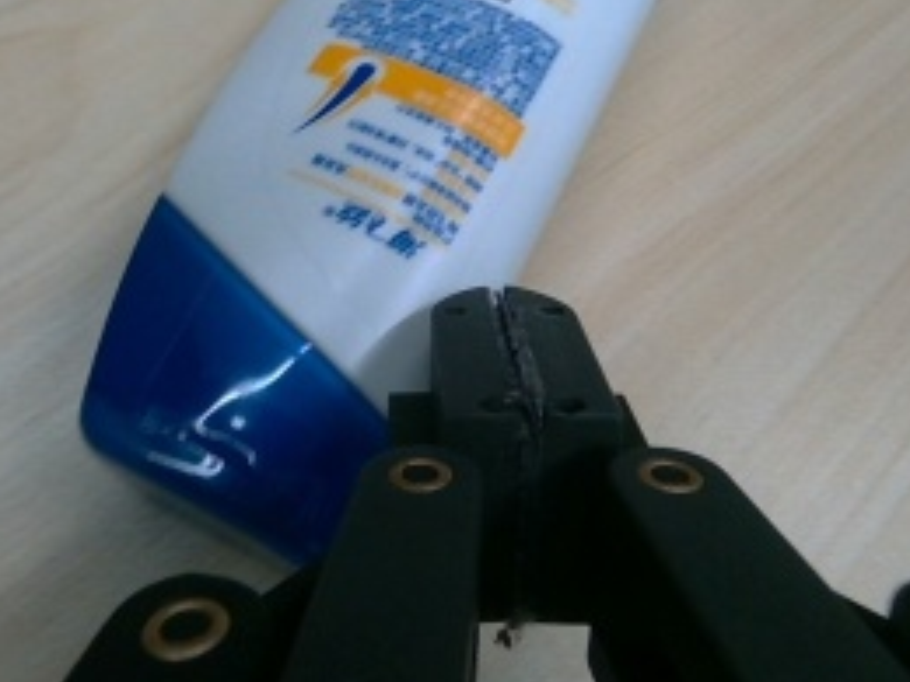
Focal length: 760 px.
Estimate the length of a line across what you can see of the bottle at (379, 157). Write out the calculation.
Physical span: about 6.0 cm
Opposite edges: (233, 77), (530, 240)
Span in pixels = sqrt((530 - 233)^2 + (240 - 77)^2) = 339 px
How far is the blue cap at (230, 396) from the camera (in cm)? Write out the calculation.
Physical span: about 3.0 cm
Opposite edges: (177, 492), (277, 312)
Span in pixels = sqrt((277 - 177)^2 + (492 - 312)^2) = 206 px
Distance = focal length * physical span / span in pixels = 760 * 3.0 / 206 = 11.1 cm
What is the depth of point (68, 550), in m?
0.116
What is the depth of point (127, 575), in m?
0.116
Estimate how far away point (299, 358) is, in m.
0.111
